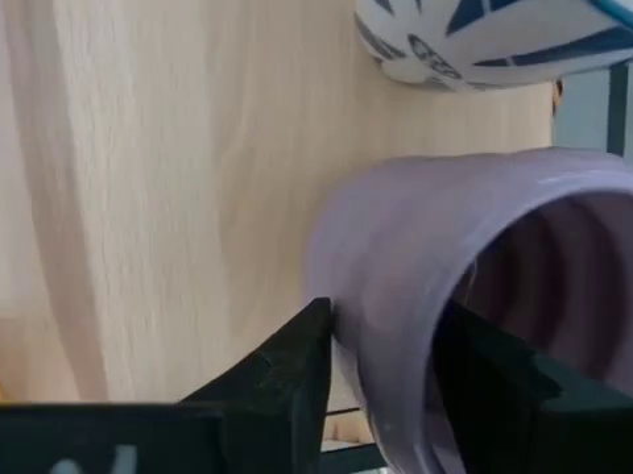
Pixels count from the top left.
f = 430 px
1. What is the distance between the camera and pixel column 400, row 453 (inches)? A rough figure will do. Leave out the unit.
3
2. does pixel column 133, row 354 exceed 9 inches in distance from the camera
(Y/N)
N.
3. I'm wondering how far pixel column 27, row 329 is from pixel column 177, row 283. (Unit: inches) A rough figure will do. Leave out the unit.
8
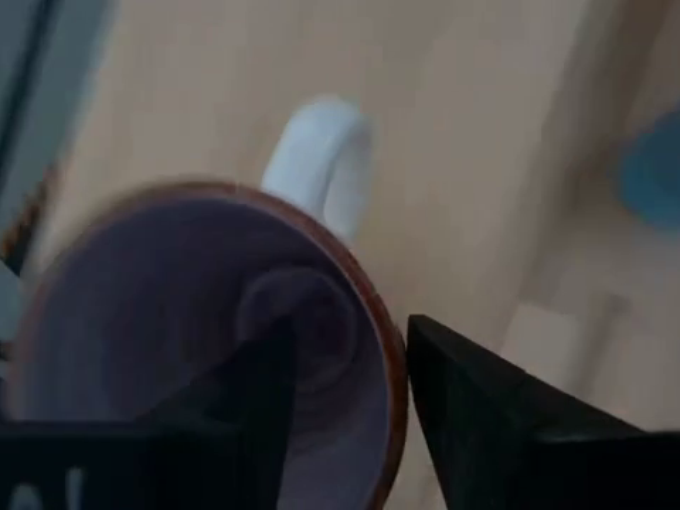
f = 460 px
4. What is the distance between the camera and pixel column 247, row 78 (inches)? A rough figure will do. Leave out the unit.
8
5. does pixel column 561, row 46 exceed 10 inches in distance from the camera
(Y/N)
N.
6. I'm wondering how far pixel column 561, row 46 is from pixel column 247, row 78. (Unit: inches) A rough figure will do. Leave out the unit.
5
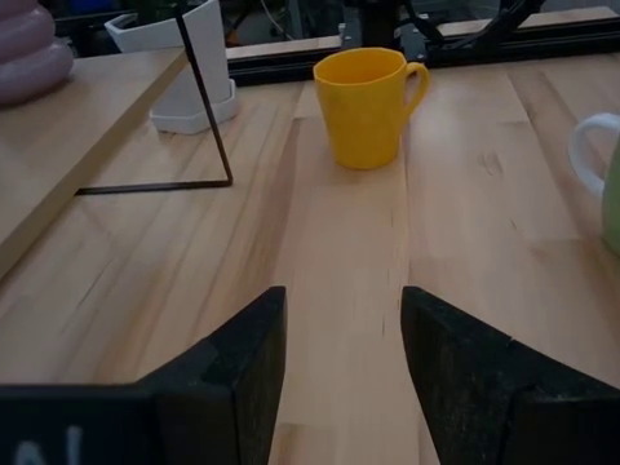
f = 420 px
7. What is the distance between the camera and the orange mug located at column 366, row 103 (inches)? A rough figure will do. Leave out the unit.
15
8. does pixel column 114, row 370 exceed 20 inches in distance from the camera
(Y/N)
N.
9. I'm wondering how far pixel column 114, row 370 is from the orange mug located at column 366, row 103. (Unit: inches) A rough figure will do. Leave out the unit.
12
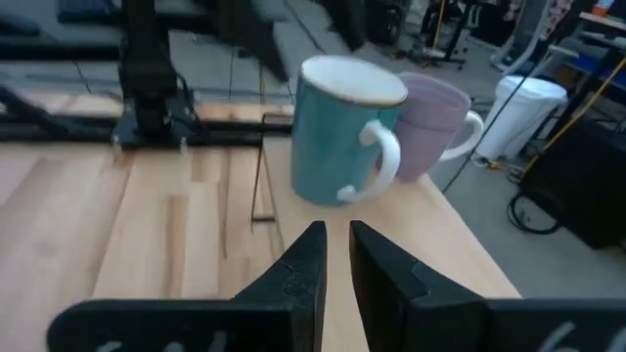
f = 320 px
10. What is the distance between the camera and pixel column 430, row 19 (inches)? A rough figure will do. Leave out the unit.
162
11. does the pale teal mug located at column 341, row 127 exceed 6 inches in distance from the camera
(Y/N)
Y.
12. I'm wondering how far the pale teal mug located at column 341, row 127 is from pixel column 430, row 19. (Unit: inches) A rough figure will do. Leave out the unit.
183
